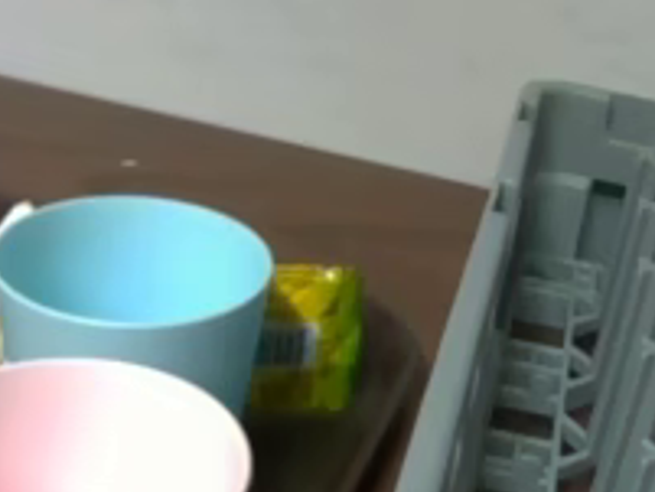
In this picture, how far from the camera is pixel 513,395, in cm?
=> approximately 40.4 centimetres
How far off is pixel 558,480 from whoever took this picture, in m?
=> approximately 0.364 metres
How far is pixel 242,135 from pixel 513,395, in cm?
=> approximately 29.7 centimetres
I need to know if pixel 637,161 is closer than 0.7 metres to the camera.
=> yes
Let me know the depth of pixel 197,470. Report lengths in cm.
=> approximately 26.3 centimetres
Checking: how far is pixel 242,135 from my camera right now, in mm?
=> approximately 649 millimetres
